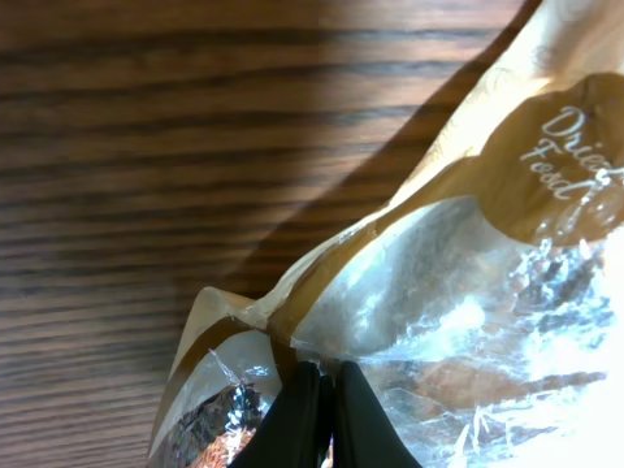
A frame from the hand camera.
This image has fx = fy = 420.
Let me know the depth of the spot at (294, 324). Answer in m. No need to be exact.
I'd say 0.08 metres.

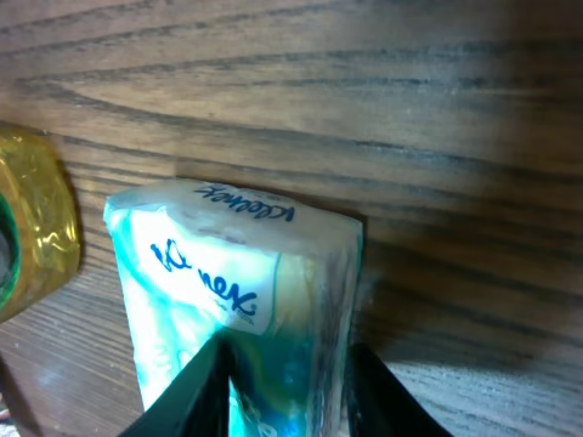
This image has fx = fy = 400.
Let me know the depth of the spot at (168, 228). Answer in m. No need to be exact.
I'd say 0.08 metres.

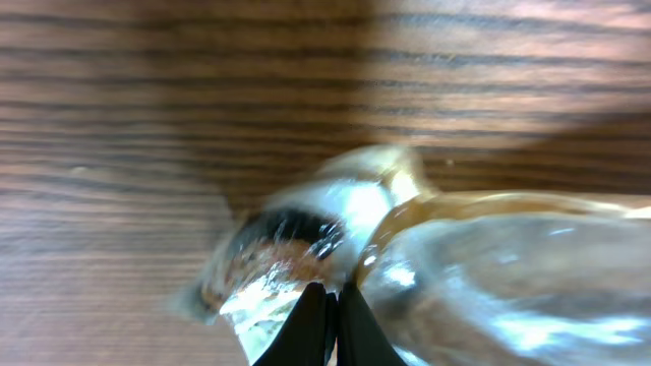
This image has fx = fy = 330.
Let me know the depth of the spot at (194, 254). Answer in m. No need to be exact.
I'd say 0.10 metres.

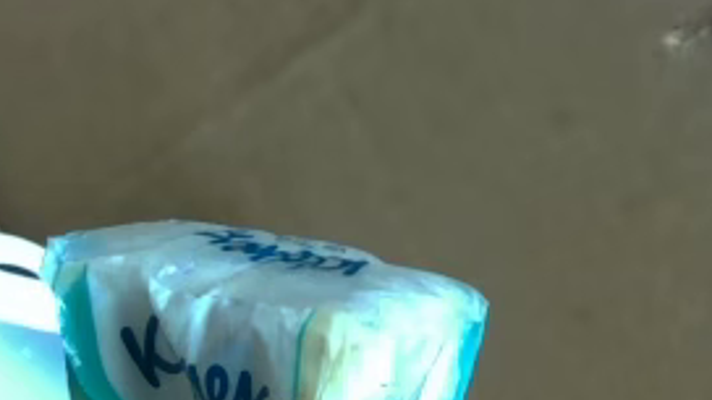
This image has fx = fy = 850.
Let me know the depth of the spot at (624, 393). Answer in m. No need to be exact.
I'd say 0.23 metres.

